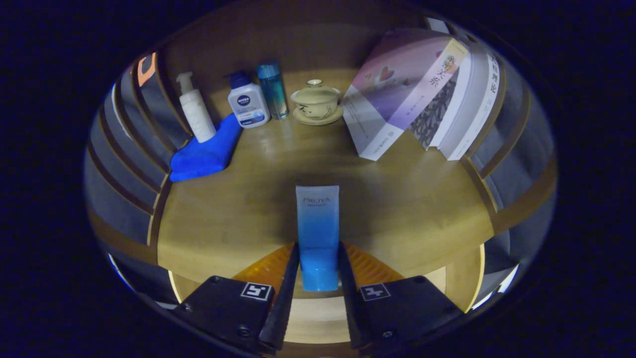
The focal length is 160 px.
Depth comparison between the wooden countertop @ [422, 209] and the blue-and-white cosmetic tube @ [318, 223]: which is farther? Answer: wooden countertop
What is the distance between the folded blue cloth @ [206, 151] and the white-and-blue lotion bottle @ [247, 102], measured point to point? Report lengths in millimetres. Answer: 114
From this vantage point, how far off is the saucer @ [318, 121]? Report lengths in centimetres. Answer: 23.3
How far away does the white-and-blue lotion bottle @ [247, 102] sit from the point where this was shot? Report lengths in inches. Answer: 8.3
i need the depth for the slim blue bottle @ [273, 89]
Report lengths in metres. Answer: 0.217
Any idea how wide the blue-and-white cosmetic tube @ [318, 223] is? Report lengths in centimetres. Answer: 3.2
